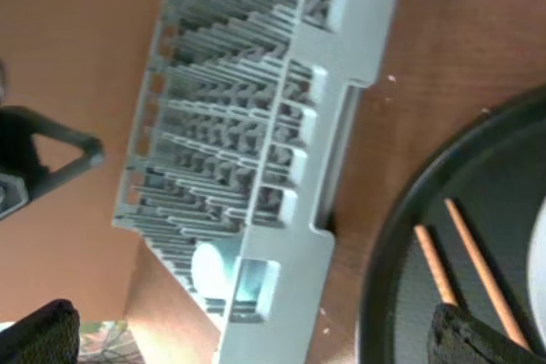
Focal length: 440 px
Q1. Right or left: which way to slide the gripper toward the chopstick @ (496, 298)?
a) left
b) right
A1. b)

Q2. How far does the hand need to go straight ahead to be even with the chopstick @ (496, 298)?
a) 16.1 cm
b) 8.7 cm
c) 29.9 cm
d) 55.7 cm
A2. a)

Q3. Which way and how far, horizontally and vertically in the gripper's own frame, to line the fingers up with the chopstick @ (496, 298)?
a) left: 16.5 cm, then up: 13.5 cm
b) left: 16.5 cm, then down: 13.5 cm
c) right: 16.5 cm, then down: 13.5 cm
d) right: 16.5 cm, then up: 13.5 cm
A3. c)

